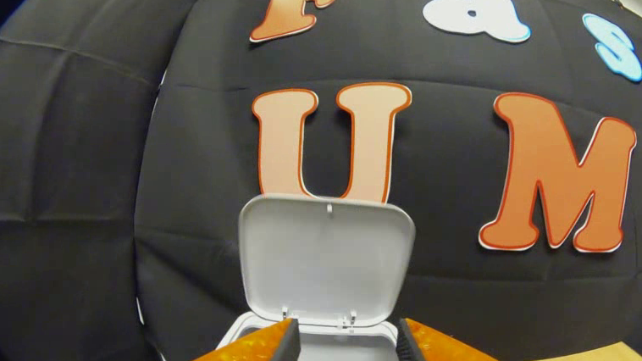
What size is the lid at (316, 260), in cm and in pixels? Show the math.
Real size ≈ 23.3 cm
Endpoints: (239, 255), (407, 267)
Apparent size = √((407 − 239)² + (267 − 255)²) = 168 px
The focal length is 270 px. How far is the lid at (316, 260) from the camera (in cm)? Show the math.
Distance from the camera = focal length × real size / apparent size = 270 × 23.3 / 168 = 37.4 cm
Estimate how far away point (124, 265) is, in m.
0.509
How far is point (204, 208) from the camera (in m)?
0.575
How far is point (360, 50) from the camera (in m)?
0.500
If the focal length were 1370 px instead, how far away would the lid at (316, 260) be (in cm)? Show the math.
Distance from the camera = focal length × real size / apparent size = 1370 × 23.3 / 168 = 190.0 cm
